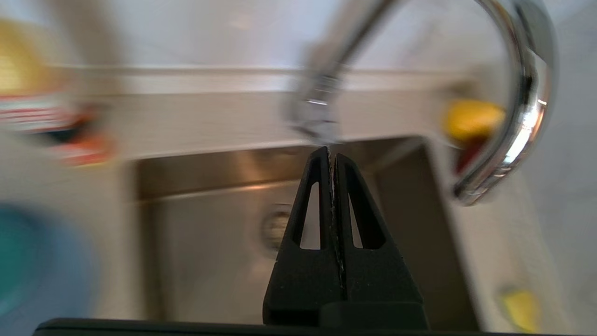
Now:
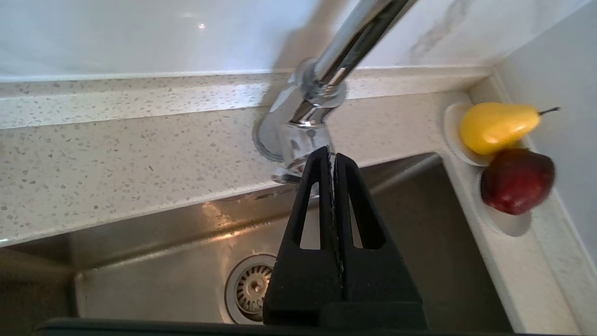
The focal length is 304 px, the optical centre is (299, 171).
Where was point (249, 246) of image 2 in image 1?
[275, 198]
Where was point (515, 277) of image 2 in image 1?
[474, 234]
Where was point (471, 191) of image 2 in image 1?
[447, 166]
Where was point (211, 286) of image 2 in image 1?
[245, 222]
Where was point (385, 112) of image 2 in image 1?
[383, 101]
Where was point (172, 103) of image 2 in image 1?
[233, 85]
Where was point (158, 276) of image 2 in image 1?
[209, 209]
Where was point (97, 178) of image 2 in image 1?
[187, 127]
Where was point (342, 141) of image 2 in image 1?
[347, 118]
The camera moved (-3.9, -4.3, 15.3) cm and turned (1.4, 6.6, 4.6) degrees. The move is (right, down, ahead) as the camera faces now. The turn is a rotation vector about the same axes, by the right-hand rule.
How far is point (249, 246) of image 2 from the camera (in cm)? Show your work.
In image 1: (275, 198)
Lens distortion: small
With the camera's turn undone = (275, 198) rotated by (-1.4, -6.6, -4.6) degrees = (242, 209)
Disparity in y = 209 - 246 = -37 px
Pixels from centre = 209 - 171 = 38 px
Depth = (focal length * move down - pixels from centre * move ahead) / disparity = (304 * (-4.3) - 38 * 15.3) / (-37) = (-1307.2 - 581.4) / (-37) = -1888.6 / (-37) = 51.0 cm
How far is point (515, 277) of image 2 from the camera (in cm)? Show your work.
In image 1: (474, 234)
Lens distortion: small
With the camera's turn undone = (474, 234) rotated by (-1.4, -6.6, -4.6) degrees = (435, 226)
Disparity in x = 435 - 515 = -80 px
Pixels from centre = 435 - 299 = 136 px
Depth = (focal length * move right - pixels from centre * move ahead) / disparity = (304 * (-3.9) - 136 * 15.3) / (-80) = (-1185.6 - 2080.8) / (-80) = -3266.4 / (-80) = 40.8 cm
